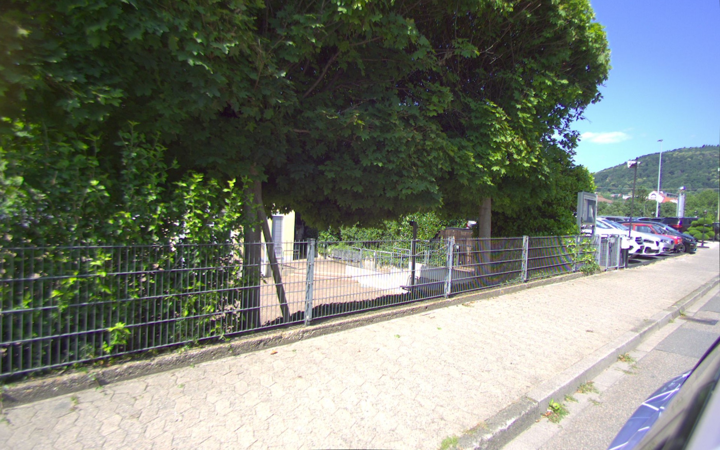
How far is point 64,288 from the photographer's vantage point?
264cm

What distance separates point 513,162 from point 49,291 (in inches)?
265

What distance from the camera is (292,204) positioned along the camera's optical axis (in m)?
5.35

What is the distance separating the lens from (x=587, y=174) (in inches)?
374

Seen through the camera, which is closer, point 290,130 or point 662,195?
point 290,130

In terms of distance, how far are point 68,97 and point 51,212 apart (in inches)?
31.1

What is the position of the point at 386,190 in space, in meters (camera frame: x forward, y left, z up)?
(4.95, -0.42, 0.38)

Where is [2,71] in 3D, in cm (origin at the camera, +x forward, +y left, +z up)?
(244, 232, 94)

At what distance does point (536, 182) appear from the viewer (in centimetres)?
744

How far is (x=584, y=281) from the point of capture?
857cm

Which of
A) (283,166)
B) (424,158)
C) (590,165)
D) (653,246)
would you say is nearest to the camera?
(283,166)

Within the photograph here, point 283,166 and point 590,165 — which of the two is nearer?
point 283,166

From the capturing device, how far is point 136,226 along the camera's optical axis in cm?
296

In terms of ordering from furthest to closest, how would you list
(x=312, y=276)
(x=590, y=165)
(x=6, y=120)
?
(x=312, y=276) → (x=590, y=165) → (x=6, y=120)

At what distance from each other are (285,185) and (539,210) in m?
7.41

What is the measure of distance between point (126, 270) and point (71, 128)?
1.13 m

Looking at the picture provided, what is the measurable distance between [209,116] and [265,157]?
810 millimetres

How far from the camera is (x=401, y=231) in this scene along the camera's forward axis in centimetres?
1890

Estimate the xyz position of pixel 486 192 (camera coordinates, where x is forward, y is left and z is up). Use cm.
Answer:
(701, -247, 51)

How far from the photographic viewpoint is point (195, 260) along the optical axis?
10.6ft

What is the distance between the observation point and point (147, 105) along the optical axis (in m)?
3.28

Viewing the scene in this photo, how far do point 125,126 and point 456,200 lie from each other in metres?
6.15

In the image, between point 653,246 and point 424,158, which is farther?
point 653,246
